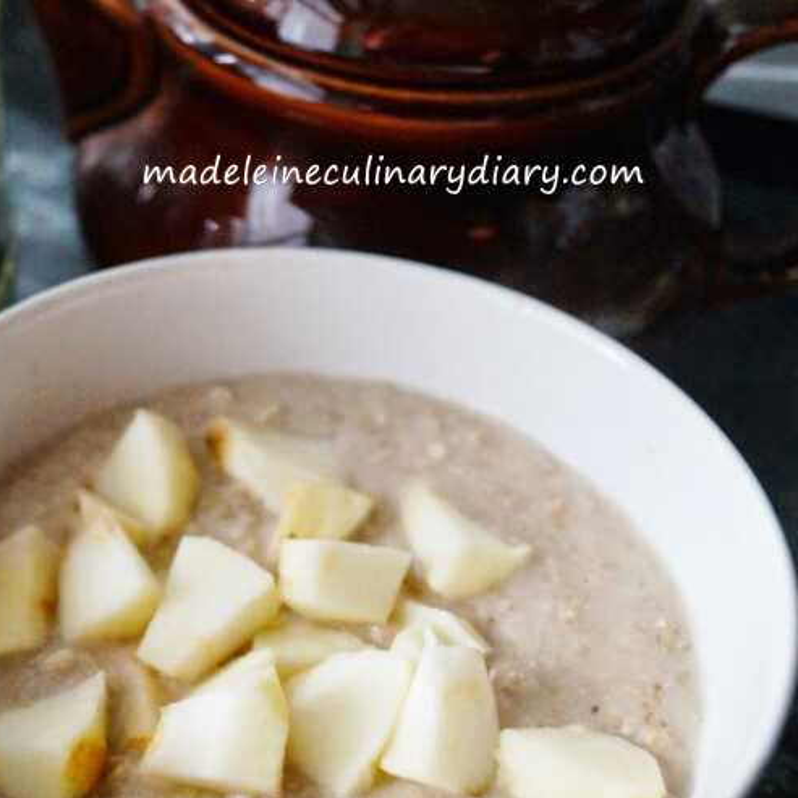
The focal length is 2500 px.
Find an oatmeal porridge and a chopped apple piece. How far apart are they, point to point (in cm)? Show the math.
Oatmeal porridge: pixel (305, 666), depth ≈ 39.2 cm
Chopped apple piece: pixel (445, 719), depth ≈ 37.6 cm
Gap in the image plane ≈ 2.2 cm
Depth gap = 39.2 - 37.6 = 1.6 cm
Distance = sqrt(gap in the image plane^2 + depth gap^2) = sqrt(2.2^2 + 1.6^2) = 2.7 cm
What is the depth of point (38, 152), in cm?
55.7
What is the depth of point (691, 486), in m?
0.412
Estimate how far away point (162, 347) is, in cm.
44.6
